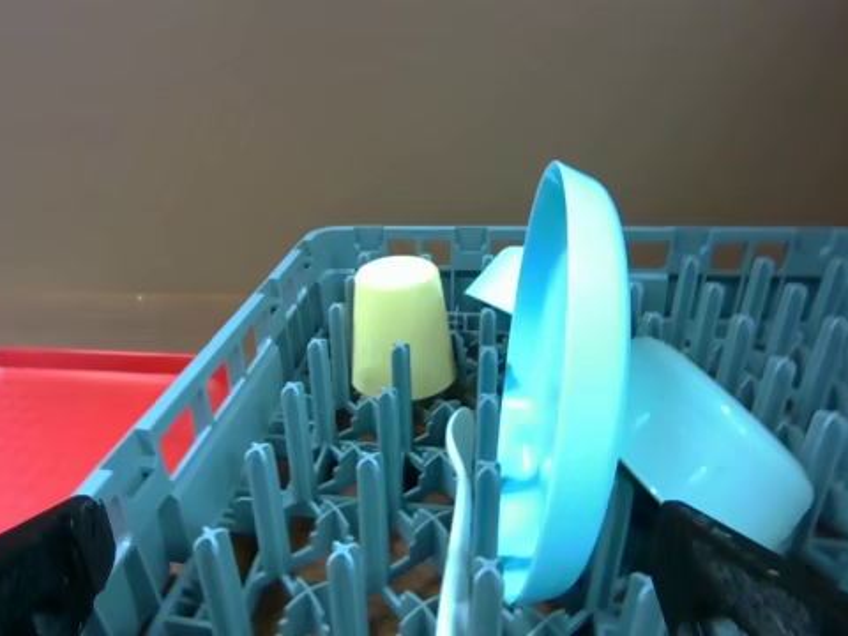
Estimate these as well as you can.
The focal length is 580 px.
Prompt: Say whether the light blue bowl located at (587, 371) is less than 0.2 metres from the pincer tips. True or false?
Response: True.

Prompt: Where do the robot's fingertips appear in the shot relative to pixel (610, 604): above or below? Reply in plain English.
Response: The robot's fingertips appear above pixel (610, 604) in the shot.

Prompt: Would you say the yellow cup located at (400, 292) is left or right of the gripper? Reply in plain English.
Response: Horizontally, the yellow cup located at (400, 292) is offset from the gripper to the right.

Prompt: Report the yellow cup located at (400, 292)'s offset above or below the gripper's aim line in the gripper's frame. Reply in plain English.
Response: The gripper's vertical error to the yellow cup located at (400, 292), expressed in its own frame, is 0.070 metres down.

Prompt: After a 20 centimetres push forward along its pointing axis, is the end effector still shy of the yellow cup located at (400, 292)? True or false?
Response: True.

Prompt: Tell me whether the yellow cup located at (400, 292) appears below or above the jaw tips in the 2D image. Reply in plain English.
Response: The yellow cup located at (400, 292) appears above the jaw tips in the 2D image.

